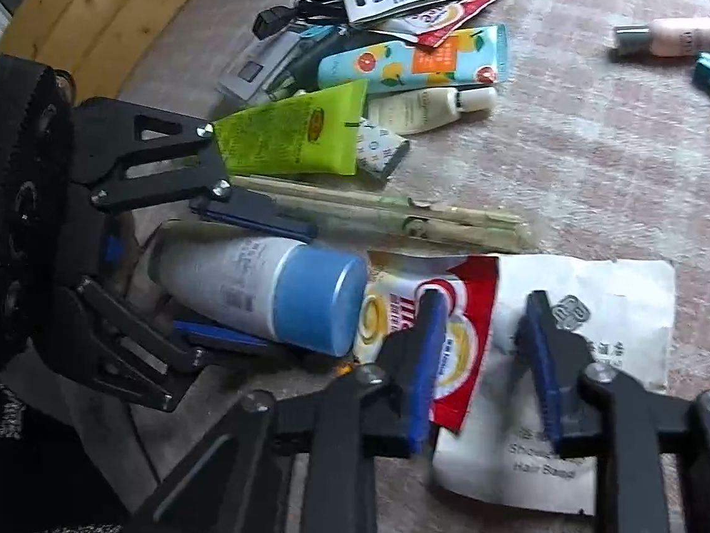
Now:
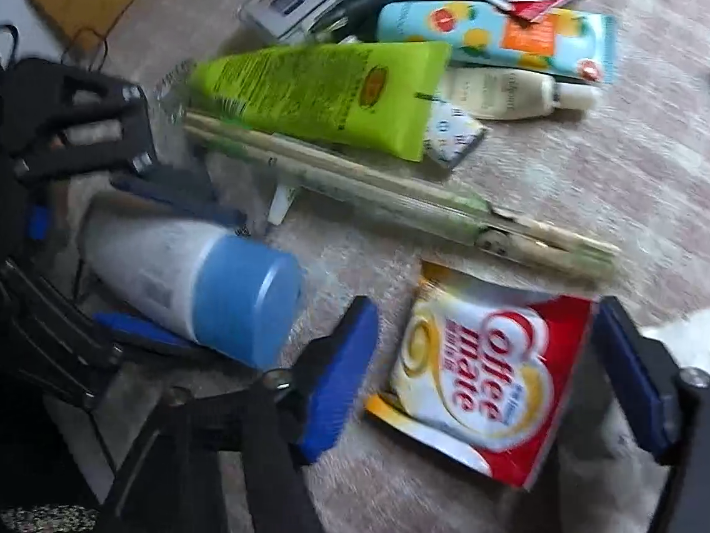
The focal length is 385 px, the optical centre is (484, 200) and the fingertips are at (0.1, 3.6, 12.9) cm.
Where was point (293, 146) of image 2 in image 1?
[265, 182]
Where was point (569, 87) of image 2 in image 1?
[469, 93]
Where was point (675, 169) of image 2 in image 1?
[575, 140]
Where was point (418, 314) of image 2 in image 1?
[369, 293]
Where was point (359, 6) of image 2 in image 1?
[303, 63]
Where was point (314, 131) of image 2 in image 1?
[280, 167]
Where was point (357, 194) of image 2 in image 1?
[314, 210]
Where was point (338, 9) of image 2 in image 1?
[287, 69]
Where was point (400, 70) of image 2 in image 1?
[333, 108]
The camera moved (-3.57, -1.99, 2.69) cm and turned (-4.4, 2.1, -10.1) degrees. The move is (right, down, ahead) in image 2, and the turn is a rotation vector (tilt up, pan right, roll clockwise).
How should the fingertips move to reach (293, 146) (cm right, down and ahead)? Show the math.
In image 1: (265, 182)
Lens distortion: too large to triangulate
Estimated depth ≈ 13.6 cm
Right of the camera ≈ -7.5 cm
Down from the camera ≈ -2.1 cm
From the fingertips = (right, down, depth) − fingertips = (-7.5, -2.1, 13.6) − (0.1, 3.6, 12.9) = (-7.6, -5.7, 0.7) cm
Between the fingers? no
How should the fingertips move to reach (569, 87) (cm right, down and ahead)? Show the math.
In image 1: (469, 93)
Lens distortion: small
With the camera's turn undone = (469, 93) rotated by (4.4, -2.1, 10.1) degrees = (477, 58)
Disparity in x = 477 − 569 = -92 px
Pixels from centre = 477 − 484 = -7 px
Depth = (focal length × move right − pixels from centre × move ahead) / disparity = (385 × (-3.57) − (-7) × 2.69) / (-92) = (-1374.45 − (-18.83)) / (-92) = -1355.62 / (-92) = 14.7 cm
Right of the camera ≈ 3.4 cm
Down from the camera ≈ -4.5 cm
From the fingertips = (right, down, depth) − fingertips = (3.4, -4.5, 14.7) − (0.1, 3.6, 12.9) = (3.3, -8.1, 1.8) cm
Between the fingers? no
